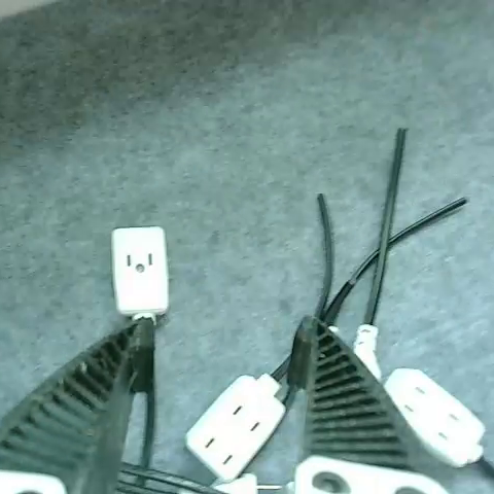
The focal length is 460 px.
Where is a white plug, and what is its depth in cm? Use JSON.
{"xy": [244, 416], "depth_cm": 26.3}
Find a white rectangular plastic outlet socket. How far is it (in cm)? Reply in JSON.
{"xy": [448, 429], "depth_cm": 26.3}
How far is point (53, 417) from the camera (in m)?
0.094
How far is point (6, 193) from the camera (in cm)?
32.0
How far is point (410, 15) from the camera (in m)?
0.395
